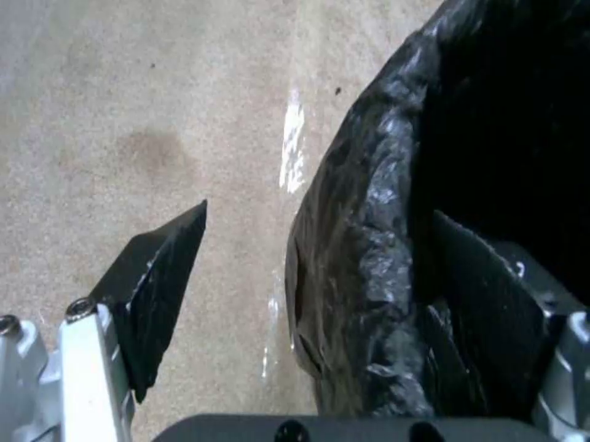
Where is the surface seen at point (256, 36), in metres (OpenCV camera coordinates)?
(-0.062, -0.215, 0.465)

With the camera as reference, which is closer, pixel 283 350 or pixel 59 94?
pixel 283 350

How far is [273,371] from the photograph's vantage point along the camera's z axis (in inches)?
12.96

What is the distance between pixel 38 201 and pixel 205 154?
19.8 centimetres

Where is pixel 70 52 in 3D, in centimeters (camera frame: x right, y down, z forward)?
(-31.9, -17.8, 41.9)

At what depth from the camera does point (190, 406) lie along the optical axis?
31.1 centimetres

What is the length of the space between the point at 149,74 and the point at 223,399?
13.52 inches

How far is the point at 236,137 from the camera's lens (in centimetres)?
41.0

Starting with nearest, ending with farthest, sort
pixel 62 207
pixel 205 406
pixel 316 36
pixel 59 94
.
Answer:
pixel 205 406 < pixel 62 207 < pixel 59 94 < pixel 316 36

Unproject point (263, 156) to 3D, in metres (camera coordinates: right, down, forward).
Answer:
(-0.044, -0.065, 0.406)

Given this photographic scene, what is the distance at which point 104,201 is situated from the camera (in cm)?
36.2

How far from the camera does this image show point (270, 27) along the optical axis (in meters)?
0.47

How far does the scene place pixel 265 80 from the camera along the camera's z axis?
0.44 meters

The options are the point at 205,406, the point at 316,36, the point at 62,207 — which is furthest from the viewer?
the point at 316,36

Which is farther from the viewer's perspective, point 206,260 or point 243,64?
point 243,64

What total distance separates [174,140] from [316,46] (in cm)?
24.3

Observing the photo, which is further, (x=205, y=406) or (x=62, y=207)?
(x=62, y=207)

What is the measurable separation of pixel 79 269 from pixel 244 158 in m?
0.21

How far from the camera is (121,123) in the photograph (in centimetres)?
39.7

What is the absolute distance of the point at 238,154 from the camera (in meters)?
0.40

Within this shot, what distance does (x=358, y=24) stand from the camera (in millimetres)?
496

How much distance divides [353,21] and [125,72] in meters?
0.36

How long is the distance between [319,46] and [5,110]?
432 mm
